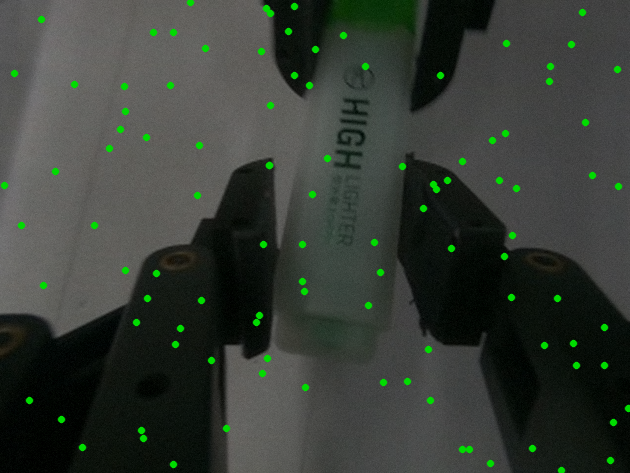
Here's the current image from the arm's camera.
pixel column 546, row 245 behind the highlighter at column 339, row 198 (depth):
0.051 m
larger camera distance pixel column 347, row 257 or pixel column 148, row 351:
pixel column 347, row 257
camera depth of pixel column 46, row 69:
0.164 m
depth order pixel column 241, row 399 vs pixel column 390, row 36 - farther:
pixel column 241, row 399
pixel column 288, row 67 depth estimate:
0.104 m
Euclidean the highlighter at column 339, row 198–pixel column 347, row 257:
0.012 m
